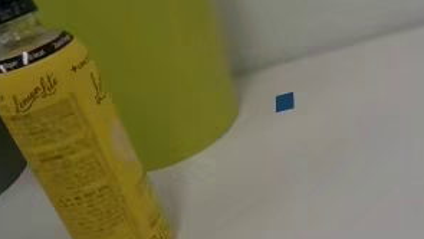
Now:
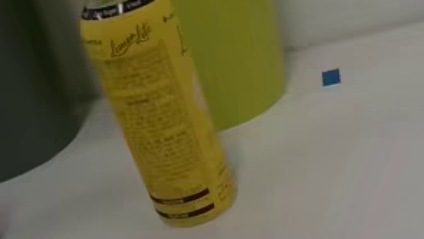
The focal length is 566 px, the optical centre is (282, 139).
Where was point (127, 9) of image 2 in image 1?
[30, 60]
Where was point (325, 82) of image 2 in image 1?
[279, 107]
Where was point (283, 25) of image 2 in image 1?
[238, 44]
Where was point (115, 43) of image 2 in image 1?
[19, 99]
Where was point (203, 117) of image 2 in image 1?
[128, 167]
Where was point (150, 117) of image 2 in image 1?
[66, 173]
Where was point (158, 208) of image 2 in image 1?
out of view
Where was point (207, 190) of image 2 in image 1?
out of view
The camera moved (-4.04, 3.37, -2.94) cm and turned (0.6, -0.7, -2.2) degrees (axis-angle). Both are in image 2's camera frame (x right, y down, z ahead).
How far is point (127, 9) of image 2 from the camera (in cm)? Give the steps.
Match in image 1: (30, 60)
Lens distortion: small
With the camera's turn undone = (30, 60) rotated by (-0.6, 0.7, 2.2) degrees = (42, 57)
Parallax in x = 42 - 127 = -85 px
Pixels from centre = 42 - 282 = -240 px
Depth = (focal length * move right - pixels from centre * move ahead) / parallax = (566 * (-4.04) - (-240) * (-2.94)) / (-85) = (-2286.64 - 705.6) / (-85) = -2992.24 / (-85) = 35.2 cm
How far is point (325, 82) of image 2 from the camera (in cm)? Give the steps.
Match in image 1: (279, 107)
Lens distortion: small
With the camera's turn undone = (279, 107) rotated by (-0.6, 0.7, 2.2) degrees = (287, 113)
Parallax in x = 287 - 325 = -38 px
Pixels from centre = 287 - 282 = 5 px
Depth = (focal length * move right - pixels from centre * move ahead) / parallax = (566 * (-4.04) - 5 * (-2.94)) / (-38) = (-2286.64 - (-14.7)) / (-38) = -2271.94 / (-38) = 59.8 cm
